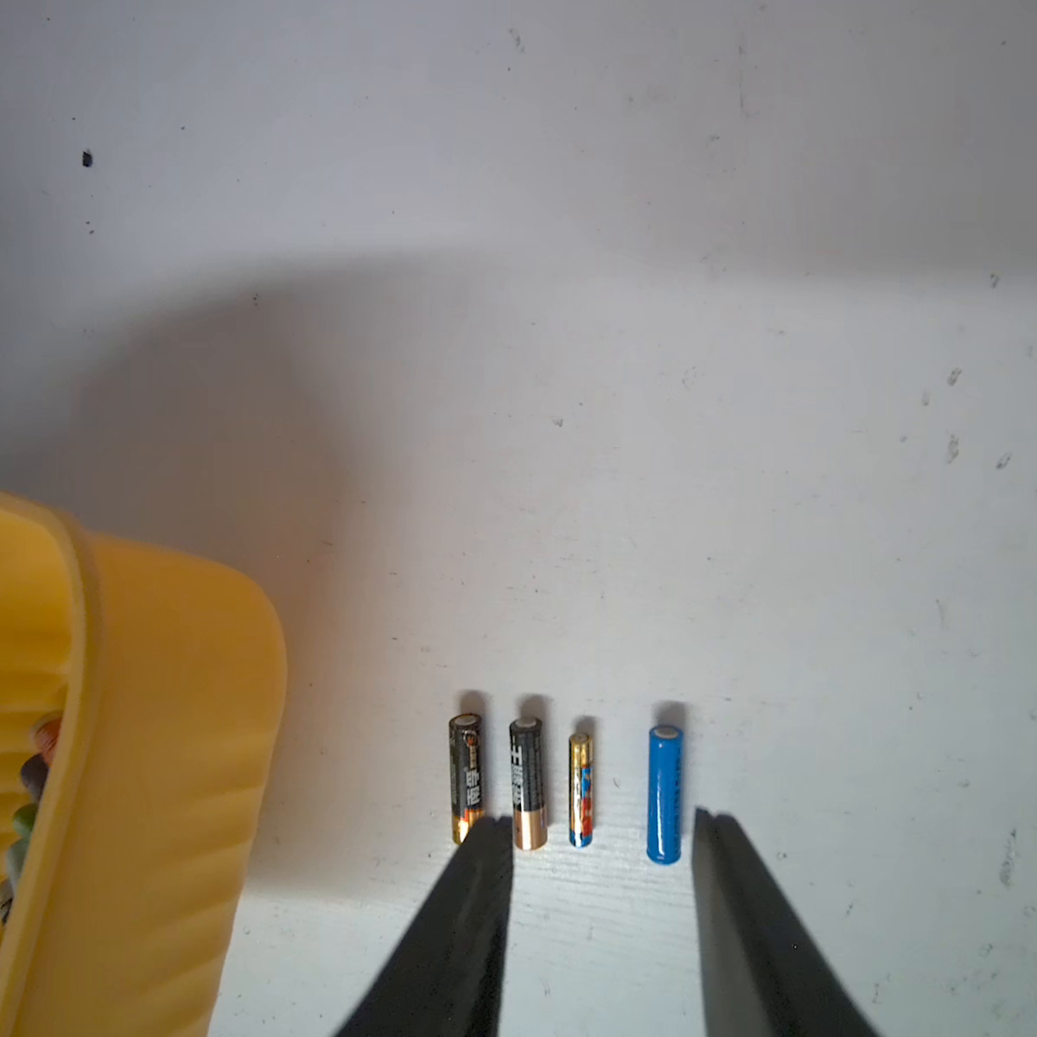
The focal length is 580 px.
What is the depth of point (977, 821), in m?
0.22
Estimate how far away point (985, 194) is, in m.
0.21
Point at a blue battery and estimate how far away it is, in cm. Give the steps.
Position in the image: (667, 736)
Edges: (663, 863), (665, 725)
Size in the image = sqrt((665 - 663)^2 + (863 - 725)^2) = 138 px
Real size: about 5.1 cm
Distance = focal length * real size / size in the image = 580 * 5.1 / 138 = 21.4 cm
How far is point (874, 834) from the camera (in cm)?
22.6
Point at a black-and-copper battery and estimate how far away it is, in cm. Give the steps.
Position in the image: (529, 728)
Edges: (525, 717), (530, 849)
Size in the image = sqrt((530 - 525)^2 + (849 - 717)^2) = 132 px
Real size: about 5.1 cm
Distance = focal length * real size / size in the image = 580 * 5.1 / 132 = 22.4 cm
